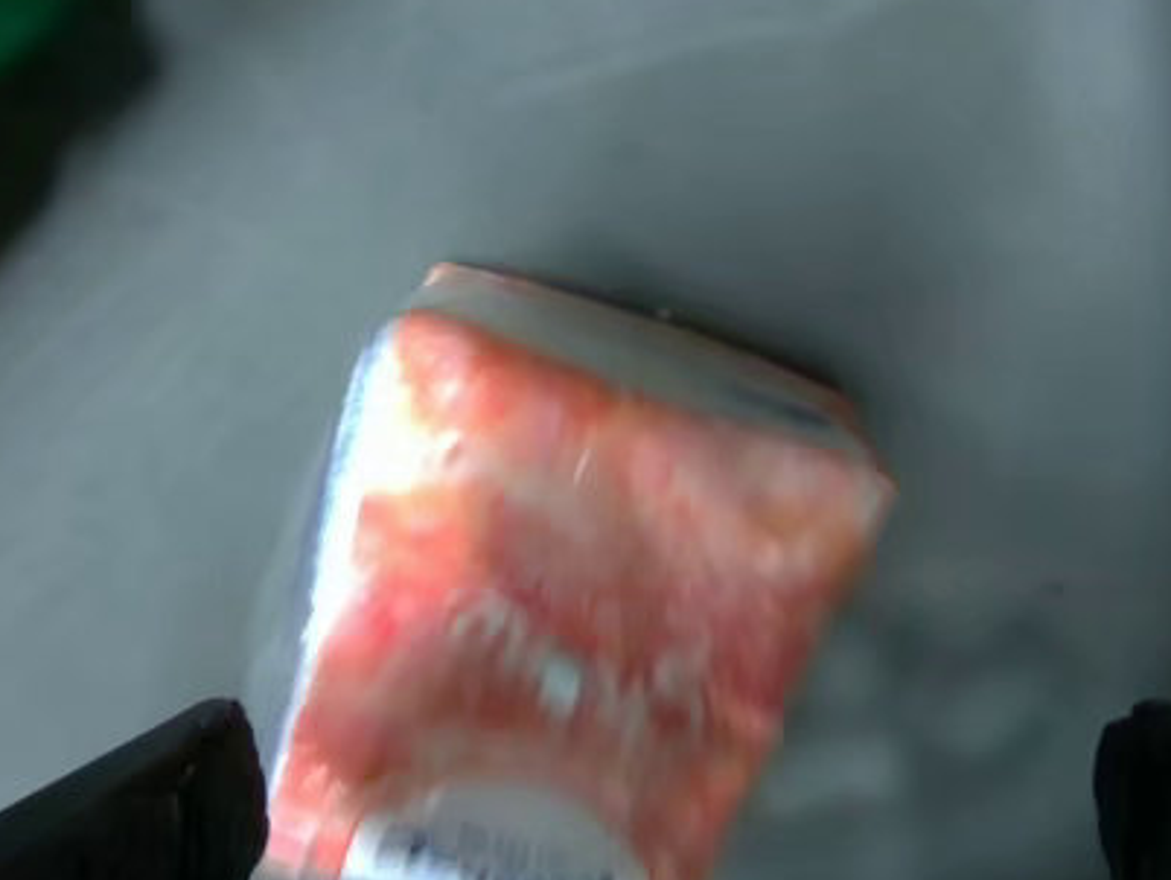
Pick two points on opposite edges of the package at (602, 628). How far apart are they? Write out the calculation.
Actual size: about 5.1 cm
Edges: (317, 557), (797, 677)
Apparent size = sqrt((797 - 317)^2 + (677 - 557)^2) = 495 px
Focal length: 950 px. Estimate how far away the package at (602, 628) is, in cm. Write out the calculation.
Distance from the camera = focal length * actual size / apparent size = 950 * 5.1 / 495 = 9.8 cm
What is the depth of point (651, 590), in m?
0.095
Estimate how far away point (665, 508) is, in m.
0.093
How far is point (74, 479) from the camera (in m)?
0.117
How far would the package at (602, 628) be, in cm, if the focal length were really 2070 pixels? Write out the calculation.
Distance from the camera = focal length * actual size / apparent size = 2070 * 5.1 / 495 = 21.3 cm
